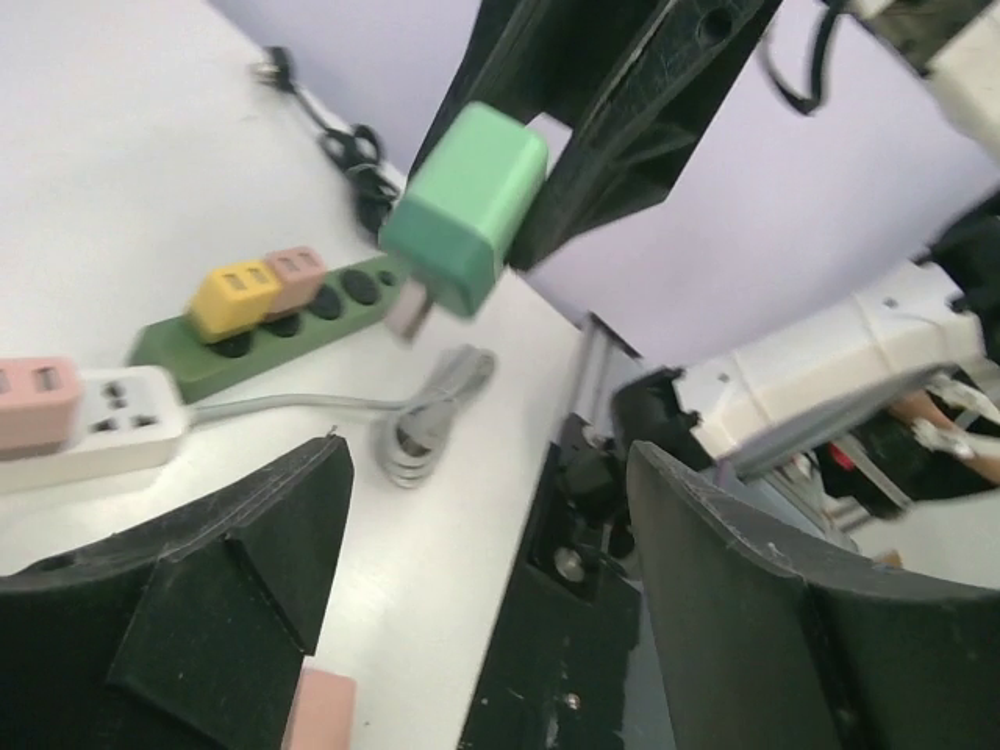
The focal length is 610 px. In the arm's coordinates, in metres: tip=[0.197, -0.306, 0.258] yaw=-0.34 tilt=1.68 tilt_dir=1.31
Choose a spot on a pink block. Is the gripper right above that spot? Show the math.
Pink block: pixel (35, 391)
Spot straight below the gripper: (175, 713)
Gap right in the image ≈ -0.115 m
Gap up in the image ≈ 0.081 m
Image right, in the arm's axes = (cos(yaw), sin(yaw)) = (cos(-0.34), sin(-0.34)) = (0.943, -0.333)
Image up, in the arm's axes = (-sin(yaw), cos(yaw)) = (0.333, 0.943)
Move = gap right × image right + gap up × image up = -0.115 × (0.943, -0.333) + 0.081 × (0.333, 0.943) = (-0.081, 0.115) m
New position = tip + move = (0.197, -0.306) + (-0.081, 0.115) = (0.116, -0.191) m
Length of the move = √((-0.081)² + 0.115²) = 0.141 m
Lined up (within 0.02 m)? 0.141 ≥ 0.02, so no
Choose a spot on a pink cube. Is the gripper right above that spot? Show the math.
Pink cube: pixel (292, 269)
Spot straight below the gripper: (175, 713)
Gap right in the image ≈ -0.045 m (measured parallel to the ground, though from here the point appears right of the landing spot)
Gap up in the image ≈ 0.234 m
Image right, in the arm's axes = (cos(yaw), sin(yaw)) = (cos(-0.34), sin(-0.34)) = (0.943, -0.333)
Image up, in the arm's axes = (-sin(yaw), cos(yaw)) = (0.333, 0.943)
Move = gap right × image right + gap up × image up = -0.045 × (0.943, -0.333) + 0.234 × (0.333, 0.943) = (0.035, 0.236) m
New position = tip + move = (0.197, -0.306) + (0.035, 0.236) = (0.232, -0.070) m
Length of the move = √(0.035² + 0.236²) = 0.239 m
Lined up (within 0.02 m)? 0.239 ≥ 0.02, so no
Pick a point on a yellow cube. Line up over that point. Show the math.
Yellow cube: pixel (235, 297)
Spot straight below the gripper: (175, 713)
Gap right in the image ≈ -0.066 m (measured parallel to the ground, though from here the point appears right of the landing spot)
Gap up in the image ≈ 0.188 m
Image right, in the arm's axes = (cos(yaw), sin(yaw)) = (cos(-0.34), sin(-0.34)) = (0.943, -0.333)
Image up, in the arm's axes = (-sin(yaw), cos(yaw)) = (0.333, 0.943)
Move = gap right × image right + gap up × image up = -0.066 × (0.943, -0.333) + 0.188 × (0.333, 0.943) = (0.000, 0.199) m
New position = tip + move = (0.197, -0.306) + (0.000, 0.199) = (0.197, -0.107) m
Length of the move = √(0.000² + 0.199²) = 0.199 m
Already lined up (within 0.02 m)? 0.199 ≥ 0.02, so no
